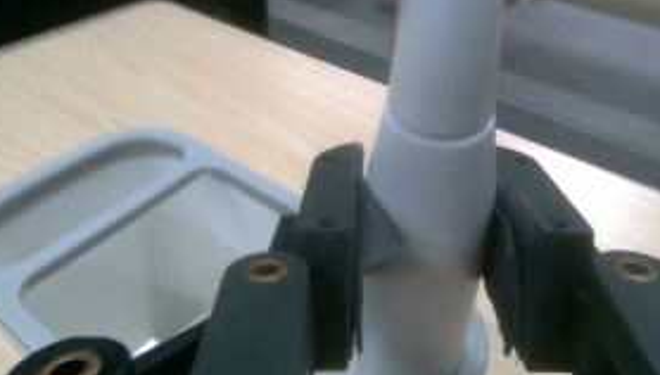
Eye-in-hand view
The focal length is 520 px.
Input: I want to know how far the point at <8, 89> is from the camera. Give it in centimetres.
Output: About 42 centimetres.
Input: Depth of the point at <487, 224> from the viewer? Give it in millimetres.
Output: About 89 millimetres.
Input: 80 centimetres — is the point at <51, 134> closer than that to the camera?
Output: Yes.
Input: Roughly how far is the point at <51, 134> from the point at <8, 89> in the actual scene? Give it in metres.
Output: About 0.08 metres.
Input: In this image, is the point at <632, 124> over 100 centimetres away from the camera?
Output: Yes.
